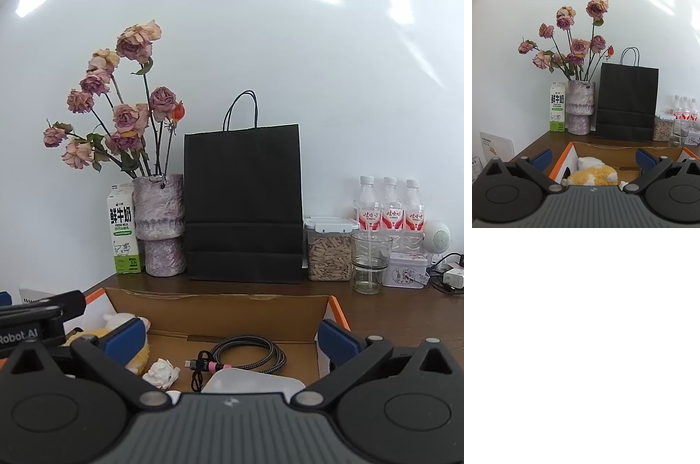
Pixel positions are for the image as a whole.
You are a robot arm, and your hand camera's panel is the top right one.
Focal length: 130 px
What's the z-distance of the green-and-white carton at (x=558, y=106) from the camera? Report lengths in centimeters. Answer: It's roughly 58.1 cm from the lens.
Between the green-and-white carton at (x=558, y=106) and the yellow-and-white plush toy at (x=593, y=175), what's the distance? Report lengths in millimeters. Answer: Close to 427 mm.
